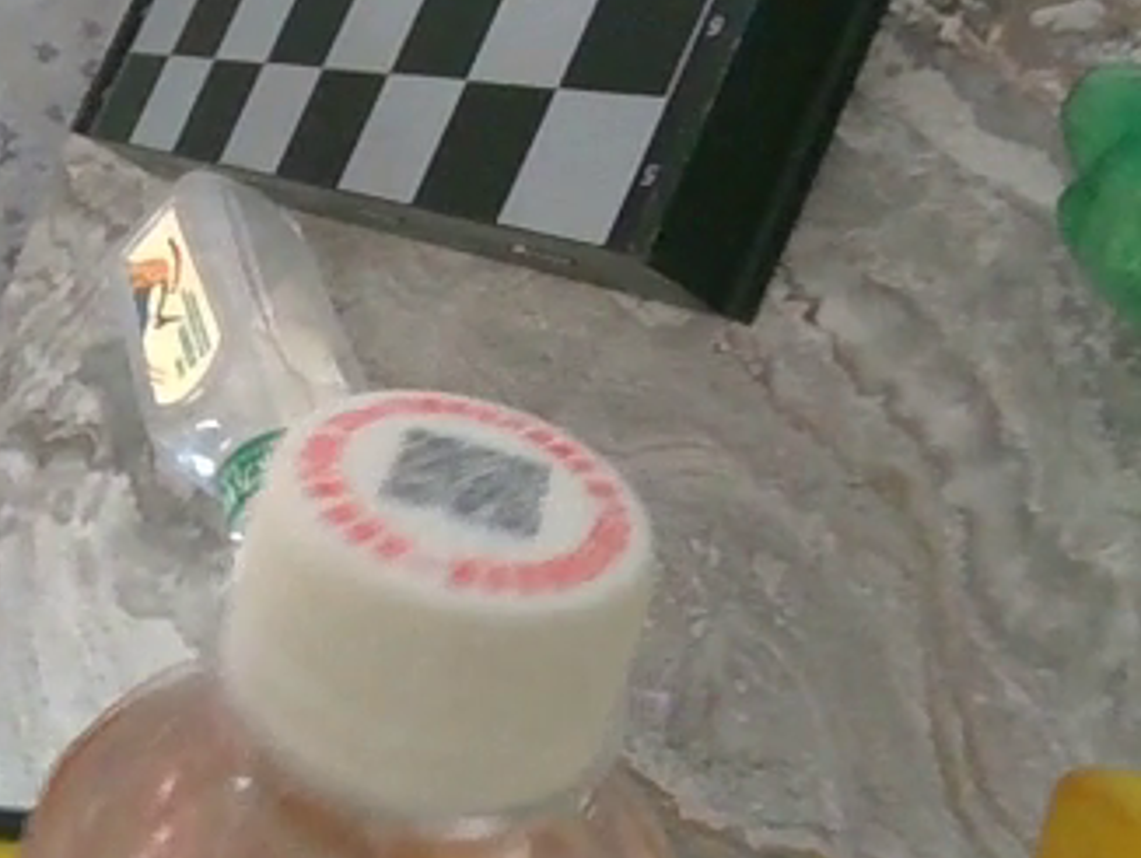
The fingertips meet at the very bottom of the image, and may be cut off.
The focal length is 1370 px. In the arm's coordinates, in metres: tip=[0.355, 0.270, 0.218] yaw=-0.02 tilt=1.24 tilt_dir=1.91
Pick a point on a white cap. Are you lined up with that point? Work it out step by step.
White cap: pixel (428, 579)
Where the gripper would land, going straight down: (405, 848)
Gap right in the image: about 0.014 m
Gap up in the image: about 0.012 m
Image right, in the arm's axes = (cos(yaw), sin(yaw)) = (cos(-0.02), sin(-0.02)) = (1.000, -0.020)
Image up, in the arm's axes = (-sin(yaw), cos(yaw)) = (0.020, 1.000)
Move = gap right * image right + gap up * image up = 0.014 * (1.000, -0.020) + 0.012 * (0.020, 1.000) = (0.014, 0.012) m
Target = tip + move = (0.355, 0.270) + (0.014, 0.012) = (0.369, 0.282) m
Length of the move = sqrt(0.014^2 + 0.012^2) = 0.018 m
Lined up (within 0.02 m)? 0.018 < 0.02, so yes
